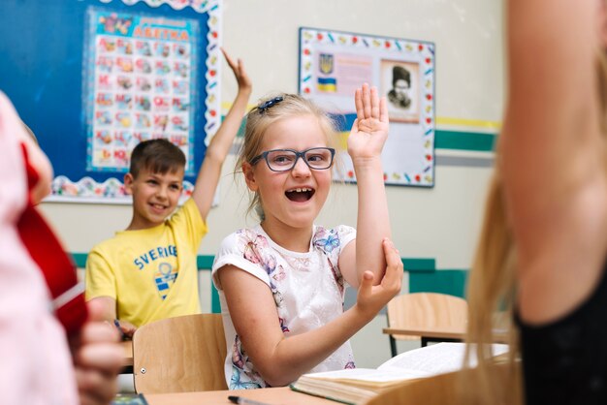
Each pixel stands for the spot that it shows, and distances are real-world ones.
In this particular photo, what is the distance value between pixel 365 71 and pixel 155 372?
8.96 ft

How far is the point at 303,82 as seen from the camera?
383cm

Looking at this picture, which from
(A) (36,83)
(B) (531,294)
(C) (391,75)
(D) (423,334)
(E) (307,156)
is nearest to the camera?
(B) (531,294)

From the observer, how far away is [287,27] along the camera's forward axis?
3.82 metres

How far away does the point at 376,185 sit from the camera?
1558 mm

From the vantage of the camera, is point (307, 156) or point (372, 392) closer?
point (372, 392)

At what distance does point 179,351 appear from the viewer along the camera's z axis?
163 cm

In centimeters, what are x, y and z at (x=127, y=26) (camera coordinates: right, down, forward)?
(-86, -86, 354)

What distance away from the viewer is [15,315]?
452 millimetres

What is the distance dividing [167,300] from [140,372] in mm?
1104

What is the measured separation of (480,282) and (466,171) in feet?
12.3

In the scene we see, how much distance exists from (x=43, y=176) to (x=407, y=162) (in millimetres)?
3627

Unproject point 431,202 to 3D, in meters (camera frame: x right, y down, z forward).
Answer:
(0.73, 0.00, 4.13)

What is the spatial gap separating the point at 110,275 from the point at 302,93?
5.32 ft

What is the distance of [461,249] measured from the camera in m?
4.19

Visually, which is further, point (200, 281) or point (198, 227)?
point (200, 281)

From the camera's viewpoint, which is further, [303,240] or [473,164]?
[473,164]

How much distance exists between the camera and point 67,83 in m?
3.40

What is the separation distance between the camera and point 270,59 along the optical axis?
378 cm

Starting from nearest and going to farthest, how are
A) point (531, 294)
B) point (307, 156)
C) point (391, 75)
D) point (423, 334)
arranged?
1. point (531, 294)
2. point (307, 156)
3. point (423, 334)
4. point (391, 75)

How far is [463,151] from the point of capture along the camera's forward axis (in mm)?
4203

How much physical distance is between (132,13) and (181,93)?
45 cm

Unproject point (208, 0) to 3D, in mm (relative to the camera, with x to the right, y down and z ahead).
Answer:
(-478, -1023, 3654)
